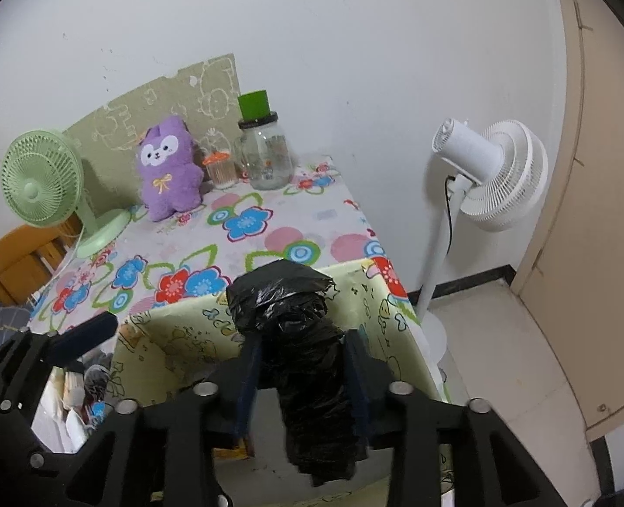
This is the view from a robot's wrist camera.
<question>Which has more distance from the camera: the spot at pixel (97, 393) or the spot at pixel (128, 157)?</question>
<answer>the spot at pixel (128, 157)</answer>
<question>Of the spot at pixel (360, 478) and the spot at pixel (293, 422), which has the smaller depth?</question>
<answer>the spot at pixel (293, 422)</answer>
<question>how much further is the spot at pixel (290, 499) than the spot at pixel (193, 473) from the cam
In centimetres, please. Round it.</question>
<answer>9 cm</answer>
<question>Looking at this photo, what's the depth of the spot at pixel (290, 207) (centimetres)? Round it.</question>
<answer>43 cm</answer>
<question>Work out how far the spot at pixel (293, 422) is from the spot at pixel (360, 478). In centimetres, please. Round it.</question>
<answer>10 cm</answer>
